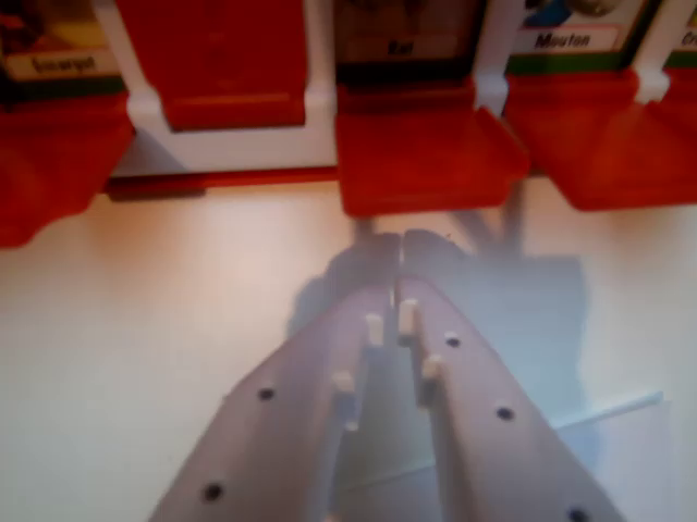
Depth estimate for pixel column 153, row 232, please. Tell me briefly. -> The depth is 9.2 cm.
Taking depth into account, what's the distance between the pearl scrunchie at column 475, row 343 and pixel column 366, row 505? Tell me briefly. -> This image doesn't seem to have a pearl scrunchie in it.
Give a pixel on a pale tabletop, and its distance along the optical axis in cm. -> column 131, row 358, 9.4 cm
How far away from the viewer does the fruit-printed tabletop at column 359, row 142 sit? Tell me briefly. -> The camera can't see the fruit-printed tabletop from here.
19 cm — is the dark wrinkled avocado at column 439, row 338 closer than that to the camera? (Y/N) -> I can't see the dark wrinkled avocado here.
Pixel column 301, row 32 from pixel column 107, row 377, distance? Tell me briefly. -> I get 9.2 cm.
